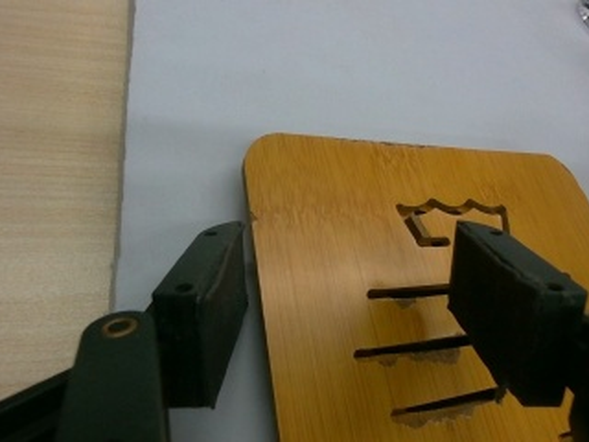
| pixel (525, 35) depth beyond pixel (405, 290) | 0.140 m |
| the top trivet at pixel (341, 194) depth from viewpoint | 0.124 m |
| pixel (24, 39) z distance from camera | 0.152 m |
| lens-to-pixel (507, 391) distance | 0.093 m |
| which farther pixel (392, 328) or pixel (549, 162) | pixel (549, 162) |
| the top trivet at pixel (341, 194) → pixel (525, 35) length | 0.205 m |
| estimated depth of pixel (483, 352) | 0.081 m |
